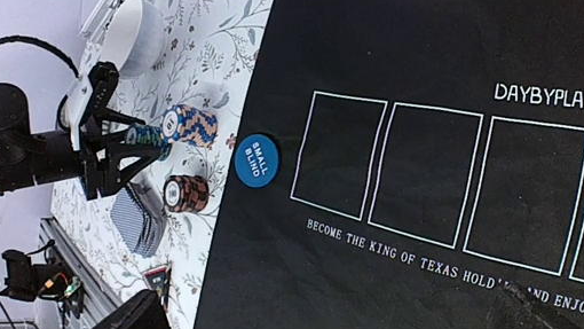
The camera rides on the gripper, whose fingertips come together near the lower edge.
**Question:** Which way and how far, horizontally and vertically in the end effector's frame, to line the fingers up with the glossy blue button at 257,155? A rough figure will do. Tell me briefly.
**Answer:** Move 6cm to the left and 10cm down.

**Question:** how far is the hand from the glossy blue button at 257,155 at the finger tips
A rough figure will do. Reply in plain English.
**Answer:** Distance from the fingertips to the glossy blue button at 257,155: 27cm.

